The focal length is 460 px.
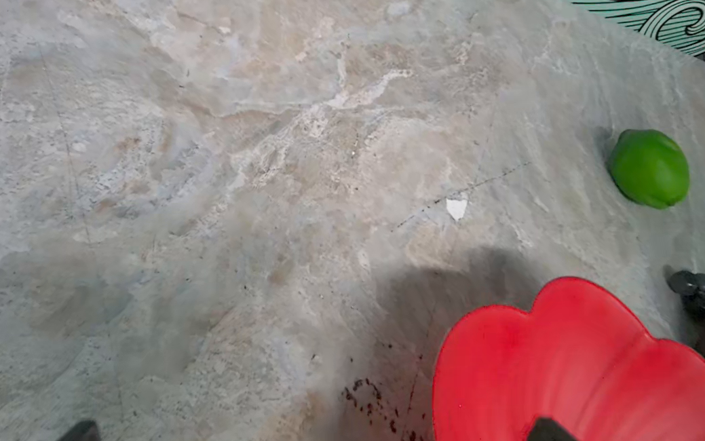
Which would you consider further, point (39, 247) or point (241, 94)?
point (241, 94)

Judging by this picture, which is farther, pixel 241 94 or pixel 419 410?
pixel 241 94

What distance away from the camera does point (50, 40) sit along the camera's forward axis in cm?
22.5

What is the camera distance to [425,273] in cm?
28.1

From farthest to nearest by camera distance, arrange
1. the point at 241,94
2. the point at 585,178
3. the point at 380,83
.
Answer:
1. the point at 585,178
2. the point at 380,83
3. the point at 241,94

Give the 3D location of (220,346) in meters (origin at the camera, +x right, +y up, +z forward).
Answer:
(-0.061, -0.052, 0.207)

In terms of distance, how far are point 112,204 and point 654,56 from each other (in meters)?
0.67

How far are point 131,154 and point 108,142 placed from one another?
0.040 ft

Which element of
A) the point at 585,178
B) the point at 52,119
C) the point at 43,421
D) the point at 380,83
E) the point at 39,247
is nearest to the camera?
the point at 43,421

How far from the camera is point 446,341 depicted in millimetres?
201

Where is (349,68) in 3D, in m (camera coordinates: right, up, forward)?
(-0.004, 0.104, 0.326)

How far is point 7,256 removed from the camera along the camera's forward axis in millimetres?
180

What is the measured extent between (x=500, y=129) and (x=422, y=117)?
7.9 centimetres

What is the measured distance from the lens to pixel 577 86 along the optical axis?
18.75 inches

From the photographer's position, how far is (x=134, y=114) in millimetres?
231

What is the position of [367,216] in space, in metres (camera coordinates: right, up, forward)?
(0.007, 0.003, 0.278)

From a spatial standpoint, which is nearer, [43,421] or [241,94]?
[43,421]

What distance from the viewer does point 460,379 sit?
0.21 m

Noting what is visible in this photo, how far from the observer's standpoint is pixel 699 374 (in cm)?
28.0

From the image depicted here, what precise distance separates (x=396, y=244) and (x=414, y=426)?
91 mm

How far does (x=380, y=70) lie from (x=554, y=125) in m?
0.18

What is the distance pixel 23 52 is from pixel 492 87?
34.7cm

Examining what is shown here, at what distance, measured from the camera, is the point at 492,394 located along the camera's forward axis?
0.24 m
